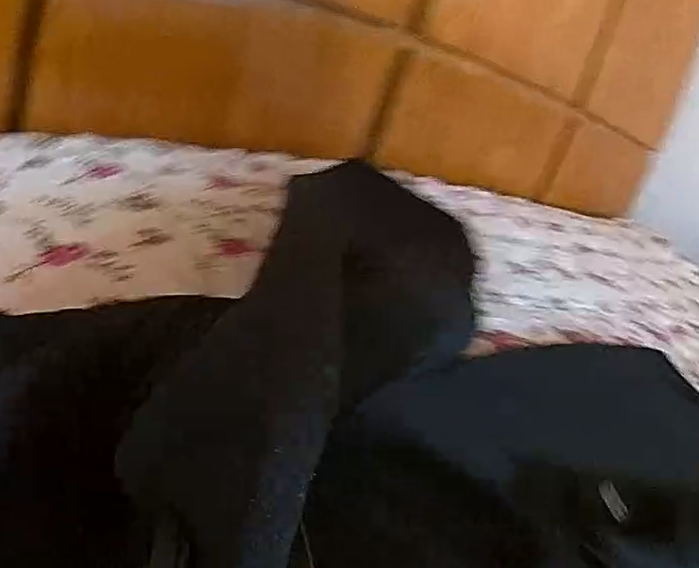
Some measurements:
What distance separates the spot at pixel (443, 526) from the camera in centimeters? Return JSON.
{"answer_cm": 20.7}
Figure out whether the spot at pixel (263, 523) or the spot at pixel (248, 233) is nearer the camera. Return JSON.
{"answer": "spot at pixel (263, 523)"}
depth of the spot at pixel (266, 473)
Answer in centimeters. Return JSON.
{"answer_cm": 10.2}
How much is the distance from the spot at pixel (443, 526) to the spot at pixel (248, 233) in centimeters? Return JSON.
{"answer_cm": 24.3}
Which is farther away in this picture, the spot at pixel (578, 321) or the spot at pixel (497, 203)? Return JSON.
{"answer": "spot at pixel (497, 203)"}
